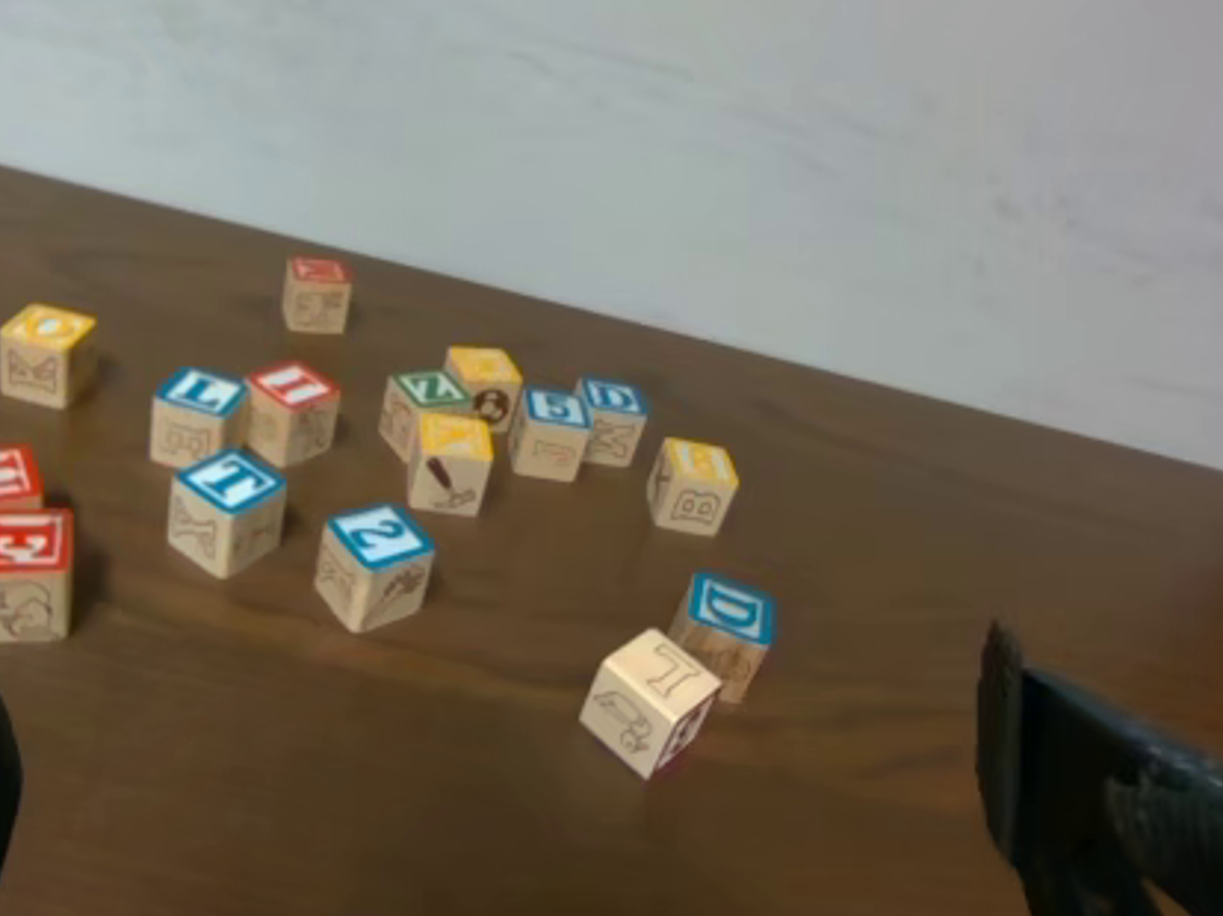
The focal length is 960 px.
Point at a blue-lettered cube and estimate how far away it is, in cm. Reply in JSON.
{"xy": [225, 489], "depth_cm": 33.8}
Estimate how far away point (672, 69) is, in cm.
55.1
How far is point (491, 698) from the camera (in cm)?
32.7
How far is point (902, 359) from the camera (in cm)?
62.9
